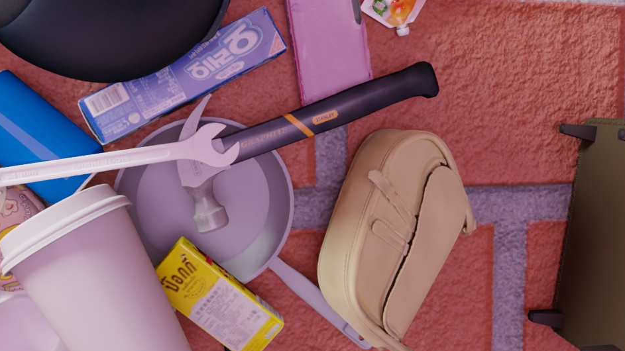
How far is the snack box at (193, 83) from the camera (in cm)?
67.2
